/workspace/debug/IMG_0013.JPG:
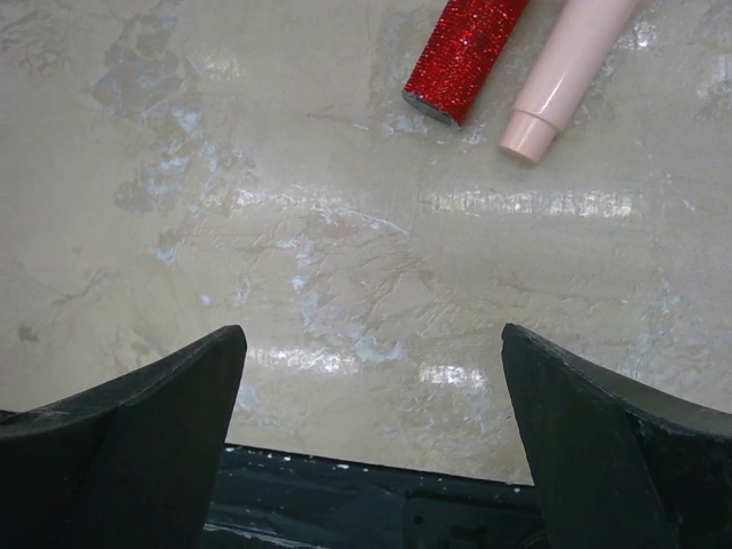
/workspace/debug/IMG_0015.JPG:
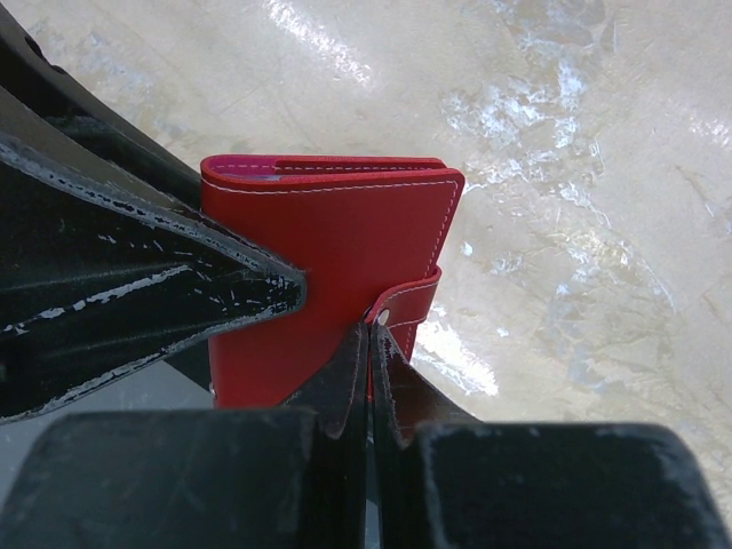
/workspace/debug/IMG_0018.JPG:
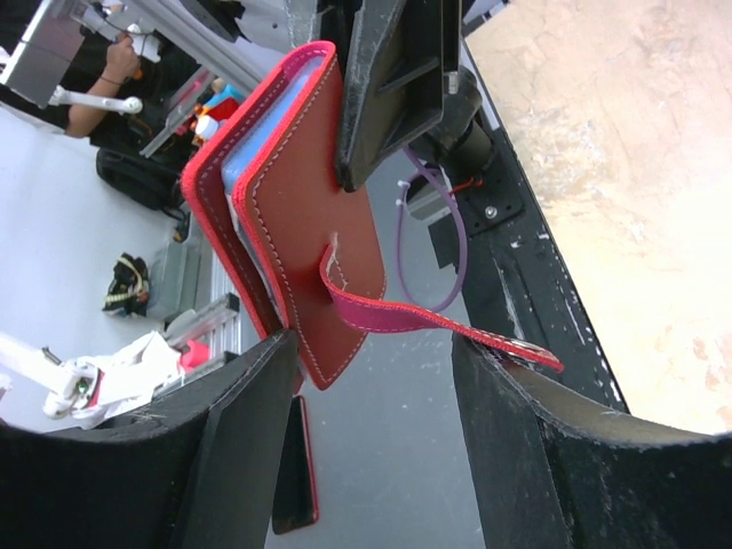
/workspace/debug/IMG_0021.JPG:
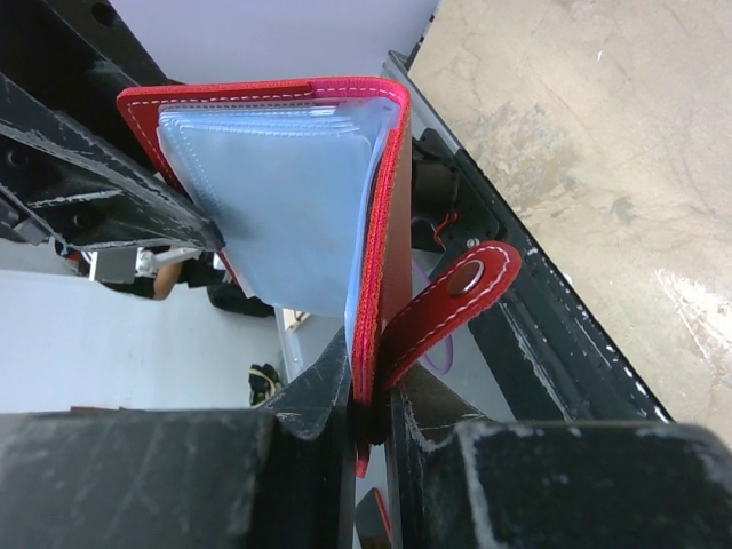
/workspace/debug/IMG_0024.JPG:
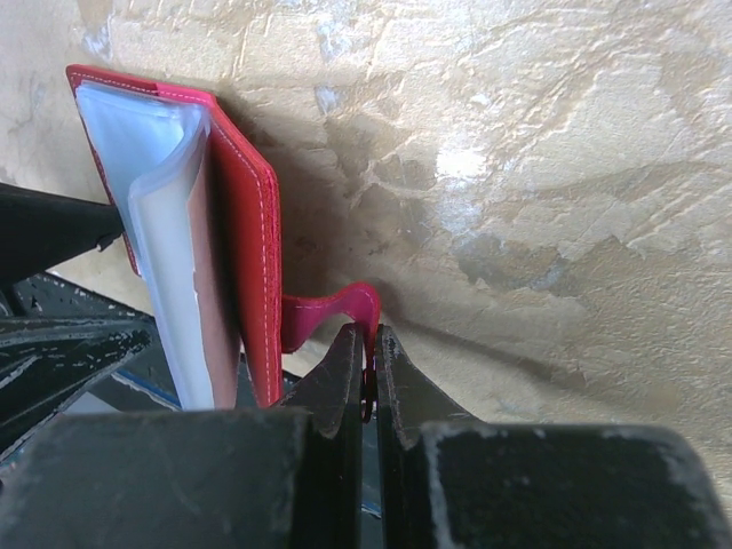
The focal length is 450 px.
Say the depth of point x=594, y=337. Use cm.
12.4 centimeters
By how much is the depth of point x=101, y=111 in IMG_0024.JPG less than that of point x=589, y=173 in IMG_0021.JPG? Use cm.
19.5 centimeters
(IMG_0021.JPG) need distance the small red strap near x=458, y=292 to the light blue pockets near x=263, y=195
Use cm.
7.6 centimeters
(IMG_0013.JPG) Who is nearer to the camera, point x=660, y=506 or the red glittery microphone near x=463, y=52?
point x=660, y=506
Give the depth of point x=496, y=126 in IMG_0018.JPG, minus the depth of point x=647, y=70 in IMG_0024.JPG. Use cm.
46.5 centimeters
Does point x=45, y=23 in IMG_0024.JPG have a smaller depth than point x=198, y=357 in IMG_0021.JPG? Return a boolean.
true
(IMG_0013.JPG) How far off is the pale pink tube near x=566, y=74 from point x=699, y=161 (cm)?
8.9 centimeters
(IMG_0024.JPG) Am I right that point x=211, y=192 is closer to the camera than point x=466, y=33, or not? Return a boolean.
false
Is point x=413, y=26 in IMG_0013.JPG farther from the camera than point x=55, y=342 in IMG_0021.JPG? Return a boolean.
false
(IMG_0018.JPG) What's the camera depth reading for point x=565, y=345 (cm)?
41.6 centimeters
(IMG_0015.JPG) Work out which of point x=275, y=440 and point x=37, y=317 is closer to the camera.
point x=275, y=440
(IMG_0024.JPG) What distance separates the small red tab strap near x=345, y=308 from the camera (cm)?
15.7 centimeters
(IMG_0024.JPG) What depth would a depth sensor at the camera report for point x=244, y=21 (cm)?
13.5 centimeters
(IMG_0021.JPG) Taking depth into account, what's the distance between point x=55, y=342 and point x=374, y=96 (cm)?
285.5 centimeters
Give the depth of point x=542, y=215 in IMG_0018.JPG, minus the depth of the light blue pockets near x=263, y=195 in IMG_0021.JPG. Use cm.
34.1 centimeters
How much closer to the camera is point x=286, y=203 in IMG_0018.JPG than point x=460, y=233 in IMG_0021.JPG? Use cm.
36.6 centimeters
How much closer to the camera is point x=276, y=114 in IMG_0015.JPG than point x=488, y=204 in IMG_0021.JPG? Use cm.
12.7 centimeters
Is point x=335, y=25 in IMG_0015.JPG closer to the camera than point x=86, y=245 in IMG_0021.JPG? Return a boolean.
false
